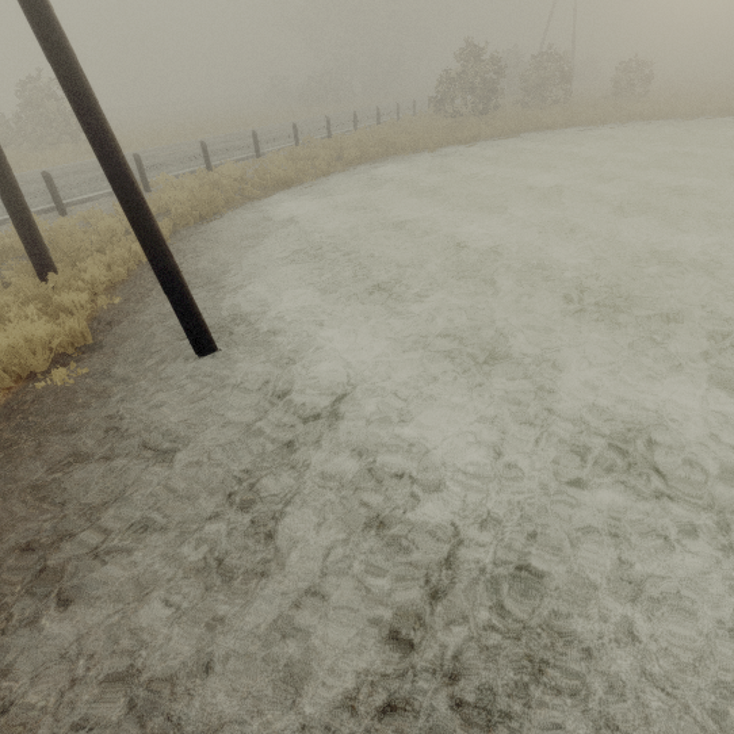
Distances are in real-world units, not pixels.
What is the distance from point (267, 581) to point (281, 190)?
1215cm

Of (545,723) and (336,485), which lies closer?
(545,723)

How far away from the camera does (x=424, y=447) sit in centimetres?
413

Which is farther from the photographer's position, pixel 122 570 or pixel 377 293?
pixel 377 293

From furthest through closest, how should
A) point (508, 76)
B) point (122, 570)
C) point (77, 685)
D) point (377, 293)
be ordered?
point (508, 76) → point (377, 293) → point (122, 570) → point (77, 685)

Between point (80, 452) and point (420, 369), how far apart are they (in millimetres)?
3603

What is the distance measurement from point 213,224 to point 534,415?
29.6 feet

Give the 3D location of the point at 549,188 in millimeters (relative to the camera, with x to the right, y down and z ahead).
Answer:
(5110, -5012, 11867)

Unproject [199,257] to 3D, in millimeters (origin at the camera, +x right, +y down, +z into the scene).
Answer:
(-3298, -2169, 8491)

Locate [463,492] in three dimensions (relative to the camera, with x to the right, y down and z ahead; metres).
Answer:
(0.82, 1.05, 3.70)

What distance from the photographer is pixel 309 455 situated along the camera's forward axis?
411 centimetres

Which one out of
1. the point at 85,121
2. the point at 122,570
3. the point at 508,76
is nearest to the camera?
the point at 122,570

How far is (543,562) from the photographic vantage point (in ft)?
10.4

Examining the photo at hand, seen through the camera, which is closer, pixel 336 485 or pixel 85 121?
pixel 336 485

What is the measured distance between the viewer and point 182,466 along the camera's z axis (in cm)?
404

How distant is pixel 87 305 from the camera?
6.36 metres

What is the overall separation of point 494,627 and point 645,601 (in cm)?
103

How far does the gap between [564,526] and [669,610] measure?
77cm

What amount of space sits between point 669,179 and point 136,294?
14.1 m

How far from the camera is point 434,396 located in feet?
15.6

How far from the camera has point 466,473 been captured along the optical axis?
386 centimetres

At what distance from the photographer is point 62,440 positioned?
4.37m
